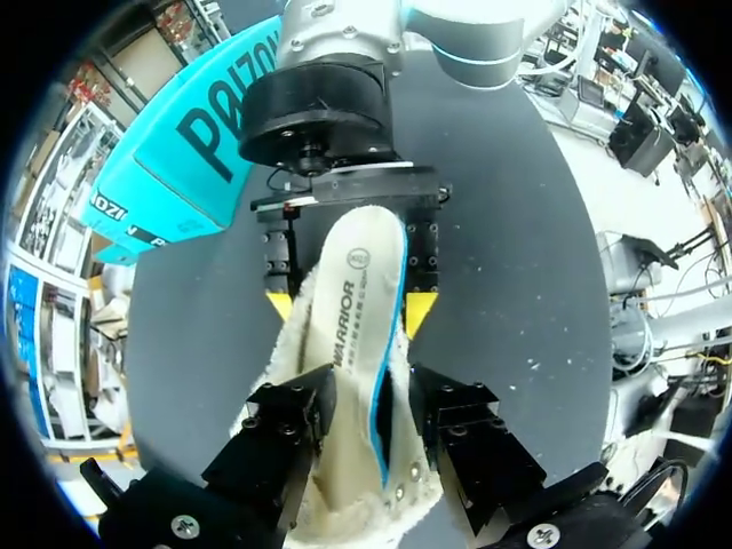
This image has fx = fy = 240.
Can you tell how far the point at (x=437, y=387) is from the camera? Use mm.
It's 87 mm away.
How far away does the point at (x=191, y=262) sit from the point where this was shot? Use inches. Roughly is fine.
About 10 in from the camera.
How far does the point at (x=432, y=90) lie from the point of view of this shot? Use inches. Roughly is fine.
Roughly 10 in.
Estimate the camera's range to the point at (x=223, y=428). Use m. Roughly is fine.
The camera is 0.18 m from the point at (x=223, y=428).
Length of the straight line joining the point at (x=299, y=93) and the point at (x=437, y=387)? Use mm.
They're about 122 mm apart.
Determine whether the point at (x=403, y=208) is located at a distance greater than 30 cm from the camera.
No
